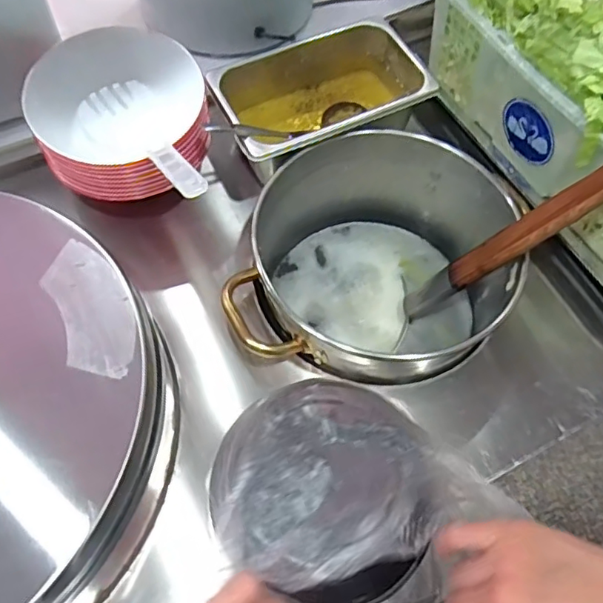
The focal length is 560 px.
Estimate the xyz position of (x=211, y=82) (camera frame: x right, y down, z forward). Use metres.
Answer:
(-0.112, -0.273, 0.702)

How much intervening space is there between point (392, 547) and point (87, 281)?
367 mm

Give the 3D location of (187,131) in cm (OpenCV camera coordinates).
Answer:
(-12.4, -18.5, 61.1)

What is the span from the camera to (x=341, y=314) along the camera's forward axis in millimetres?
772

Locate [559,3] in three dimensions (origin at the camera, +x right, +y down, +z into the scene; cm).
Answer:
(27.0, -31.2, 58.8)

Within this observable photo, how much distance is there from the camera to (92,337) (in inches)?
20.07

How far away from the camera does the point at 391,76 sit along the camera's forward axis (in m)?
0.78

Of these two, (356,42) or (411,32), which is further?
(411,32)

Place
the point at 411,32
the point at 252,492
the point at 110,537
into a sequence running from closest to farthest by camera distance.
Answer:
the point at 252,492 → the point at 110,537 → the point at 411,32

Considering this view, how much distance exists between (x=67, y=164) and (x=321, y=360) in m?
0.37

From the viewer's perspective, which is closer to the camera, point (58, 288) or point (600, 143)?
point (58, 288)

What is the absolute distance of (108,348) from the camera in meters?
0.51

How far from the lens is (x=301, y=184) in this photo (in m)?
0.70

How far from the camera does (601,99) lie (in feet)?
1.89

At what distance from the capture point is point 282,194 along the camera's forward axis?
0.68 meters

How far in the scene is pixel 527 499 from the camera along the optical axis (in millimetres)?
1336

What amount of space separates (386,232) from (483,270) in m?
0.23

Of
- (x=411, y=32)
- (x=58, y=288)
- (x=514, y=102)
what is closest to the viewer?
(x=58, y=288)

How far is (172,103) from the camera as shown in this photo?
25.84 inches

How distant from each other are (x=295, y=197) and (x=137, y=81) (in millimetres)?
243

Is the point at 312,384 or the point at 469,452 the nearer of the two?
the point at 312,384

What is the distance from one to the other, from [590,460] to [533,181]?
931 mm

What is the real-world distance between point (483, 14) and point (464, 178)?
0.641 feet
